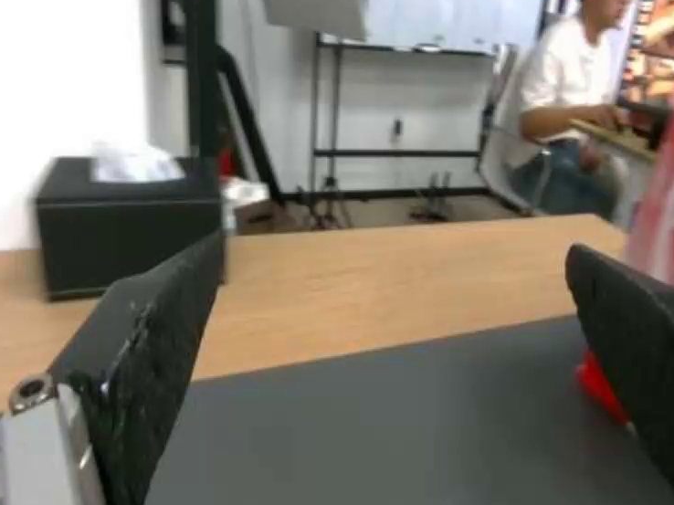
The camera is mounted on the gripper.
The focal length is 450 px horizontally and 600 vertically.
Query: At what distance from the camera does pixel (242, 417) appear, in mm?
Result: ~421mm
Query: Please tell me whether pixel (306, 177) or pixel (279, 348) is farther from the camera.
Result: pixel (306, 177)
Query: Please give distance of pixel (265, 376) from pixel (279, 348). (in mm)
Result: ~42mm
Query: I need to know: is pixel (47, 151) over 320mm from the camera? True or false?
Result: true
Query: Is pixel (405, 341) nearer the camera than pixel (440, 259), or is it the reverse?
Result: pixel (405, 341)
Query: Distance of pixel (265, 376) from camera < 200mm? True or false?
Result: false
